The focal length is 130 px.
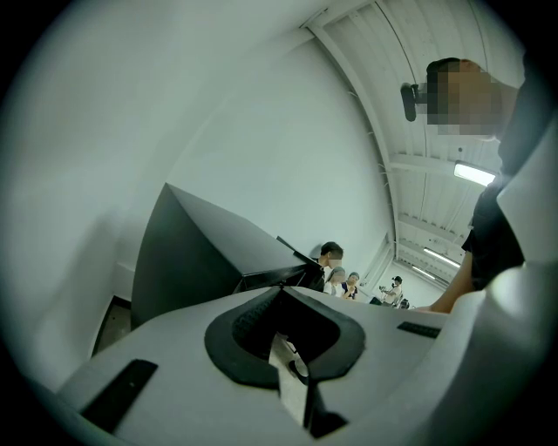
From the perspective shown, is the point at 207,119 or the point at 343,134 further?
the point at 343,134

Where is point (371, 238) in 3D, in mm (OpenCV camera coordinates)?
(1831, 321, 2305)

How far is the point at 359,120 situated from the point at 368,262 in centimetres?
286.5

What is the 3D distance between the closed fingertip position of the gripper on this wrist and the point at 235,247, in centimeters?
9.4

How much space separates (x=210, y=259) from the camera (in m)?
0.134

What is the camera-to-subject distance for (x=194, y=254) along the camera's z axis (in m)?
0.148

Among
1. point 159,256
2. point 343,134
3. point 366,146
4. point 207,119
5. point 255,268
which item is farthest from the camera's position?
point 366,146

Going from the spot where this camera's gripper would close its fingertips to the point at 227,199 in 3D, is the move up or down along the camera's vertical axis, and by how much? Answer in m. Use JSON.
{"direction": "up", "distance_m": 0.204}

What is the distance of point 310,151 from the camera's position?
1.011 metres

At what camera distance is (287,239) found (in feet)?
3.918

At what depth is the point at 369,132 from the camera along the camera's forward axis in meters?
1.348

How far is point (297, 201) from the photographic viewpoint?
1114 mm

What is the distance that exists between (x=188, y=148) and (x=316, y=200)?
3.533 ft

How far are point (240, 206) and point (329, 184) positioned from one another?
0.891 metres

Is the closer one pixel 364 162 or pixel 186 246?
pixel 186 246

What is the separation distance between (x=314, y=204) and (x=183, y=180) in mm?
1059

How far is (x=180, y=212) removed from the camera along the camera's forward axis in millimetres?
188

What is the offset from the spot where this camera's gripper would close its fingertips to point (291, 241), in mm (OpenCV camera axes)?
(105, 133, 1125)

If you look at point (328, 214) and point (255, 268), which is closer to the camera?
point (255, 268)

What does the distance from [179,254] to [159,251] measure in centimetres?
9.3

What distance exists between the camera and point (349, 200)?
1.515m

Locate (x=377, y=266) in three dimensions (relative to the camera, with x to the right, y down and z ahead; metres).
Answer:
(2.996, 1.359, 3.417)

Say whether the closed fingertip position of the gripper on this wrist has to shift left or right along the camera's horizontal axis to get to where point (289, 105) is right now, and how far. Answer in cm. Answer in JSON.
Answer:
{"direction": "right", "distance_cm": 6.7}

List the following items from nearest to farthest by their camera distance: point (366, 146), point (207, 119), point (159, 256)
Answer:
1. point (159, 256)
2. point (207, 119)
3. point (366, 146)

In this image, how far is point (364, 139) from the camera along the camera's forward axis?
1.329m

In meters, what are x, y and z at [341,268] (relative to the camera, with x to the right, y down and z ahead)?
(0.939, 0.713, 1.844)

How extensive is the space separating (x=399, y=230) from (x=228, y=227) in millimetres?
4313
